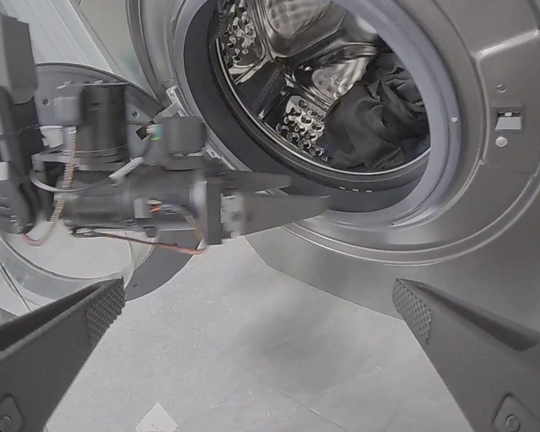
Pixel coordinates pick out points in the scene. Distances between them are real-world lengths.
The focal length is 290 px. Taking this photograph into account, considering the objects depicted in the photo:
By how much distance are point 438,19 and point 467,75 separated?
0.042 metres

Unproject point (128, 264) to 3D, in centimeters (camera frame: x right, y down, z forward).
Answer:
(-27.2, 10.5, 53.9)

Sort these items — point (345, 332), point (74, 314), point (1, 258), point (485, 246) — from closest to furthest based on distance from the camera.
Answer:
point (74, 314) < point (485, 246) < point (1, 258) < point (345, 332)

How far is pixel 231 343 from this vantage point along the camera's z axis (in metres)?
0.688

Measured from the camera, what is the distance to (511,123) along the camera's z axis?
155 mm

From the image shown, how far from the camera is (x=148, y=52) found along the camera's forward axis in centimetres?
32.9

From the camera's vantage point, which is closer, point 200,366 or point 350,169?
point 350,169

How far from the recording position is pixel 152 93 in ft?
1.295

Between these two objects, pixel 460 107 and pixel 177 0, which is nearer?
pixel 460 107

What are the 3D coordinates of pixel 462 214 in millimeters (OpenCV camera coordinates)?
(183, 7, 253)

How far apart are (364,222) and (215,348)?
52.3cm

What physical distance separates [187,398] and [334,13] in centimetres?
86.2

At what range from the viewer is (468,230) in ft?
0.865

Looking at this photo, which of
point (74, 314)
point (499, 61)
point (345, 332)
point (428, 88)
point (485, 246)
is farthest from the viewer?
point (345, 332)

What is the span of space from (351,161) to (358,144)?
0.088 feet

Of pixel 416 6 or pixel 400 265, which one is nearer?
pixel 416 6

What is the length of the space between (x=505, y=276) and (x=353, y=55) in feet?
1.430

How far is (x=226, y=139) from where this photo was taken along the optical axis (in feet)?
1.345

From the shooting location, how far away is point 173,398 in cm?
64.8

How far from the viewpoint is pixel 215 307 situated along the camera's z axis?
77.8cm

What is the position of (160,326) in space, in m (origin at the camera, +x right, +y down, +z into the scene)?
(-0.309, 0.331, 0.814)

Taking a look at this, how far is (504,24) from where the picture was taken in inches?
4.33

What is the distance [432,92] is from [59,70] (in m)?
0.440
